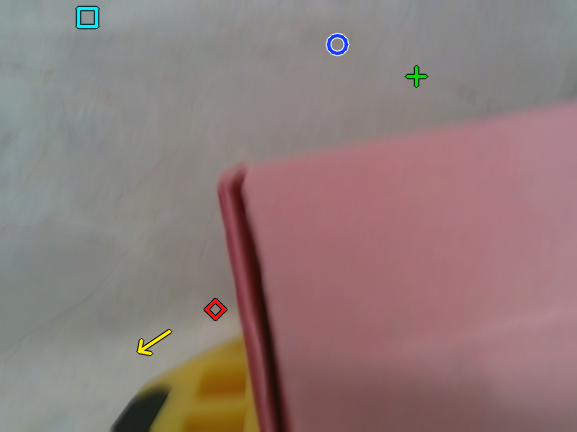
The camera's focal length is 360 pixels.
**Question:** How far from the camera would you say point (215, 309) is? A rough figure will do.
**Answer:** About 5 in.

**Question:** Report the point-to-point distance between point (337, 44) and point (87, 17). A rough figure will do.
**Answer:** About 4 in.

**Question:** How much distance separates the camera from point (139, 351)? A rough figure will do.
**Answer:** About 5 in.

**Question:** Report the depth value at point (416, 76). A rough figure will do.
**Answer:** About 6 in.

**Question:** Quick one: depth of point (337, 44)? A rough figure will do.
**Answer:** About 6 in.

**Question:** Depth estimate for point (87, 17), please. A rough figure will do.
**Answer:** About 5 in.

